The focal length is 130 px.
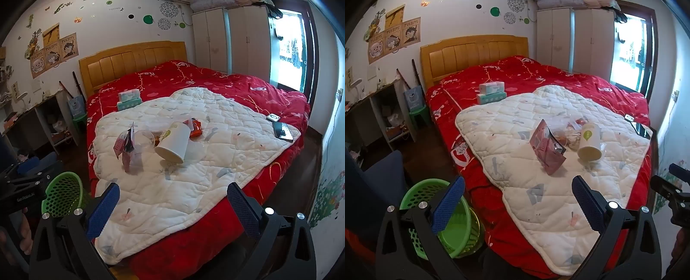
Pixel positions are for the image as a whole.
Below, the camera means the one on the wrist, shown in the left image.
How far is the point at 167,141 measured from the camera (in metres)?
0.291

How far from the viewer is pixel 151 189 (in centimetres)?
27.2

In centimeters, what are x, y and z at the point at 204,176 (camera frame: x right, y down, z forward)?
(7.2, 6.9, 29.2)

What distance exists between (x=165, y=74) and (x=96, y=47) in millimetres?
1157

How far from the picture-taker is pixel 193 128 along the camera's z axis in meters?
0.408

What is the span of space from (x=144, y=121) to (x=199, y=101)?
0.346m

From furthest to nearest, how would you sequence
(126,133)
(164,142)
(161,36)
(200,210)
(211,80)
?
(161,36), (211,80), (126,133), (164,142), (200,210)

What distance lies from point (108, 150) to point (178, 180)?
24.7 cm

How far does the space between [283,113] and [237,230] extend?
0.692 m

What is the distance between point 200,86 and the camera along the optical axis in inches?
41.46

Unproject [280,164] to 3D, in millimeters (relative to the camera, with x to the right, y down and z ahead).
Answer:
(293, 48, 268)

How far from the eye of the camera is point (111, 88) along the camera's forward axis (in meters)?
1.385

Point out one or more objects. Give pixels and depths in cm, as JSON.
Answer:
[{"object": "phone", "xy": [282, 131], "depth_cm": 38.7}, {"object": "green perforated basket", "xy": [64, 194], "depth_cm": 45.6}, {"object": "orange wrapper", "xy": [195, 128], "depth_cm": 41.1}, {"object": "tipped white paper cup", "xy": [172, 143], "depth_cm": 28.9}]

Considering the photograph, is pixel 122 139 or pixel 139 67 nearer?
pixel 122 139

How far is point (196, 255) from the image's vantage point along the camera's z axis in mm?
155

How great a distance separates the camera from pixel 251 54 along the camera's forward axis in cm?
130.2

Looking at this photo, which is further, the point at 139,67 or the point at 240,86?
the point at 139,67

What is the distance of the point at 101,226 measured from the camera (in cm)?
6.9
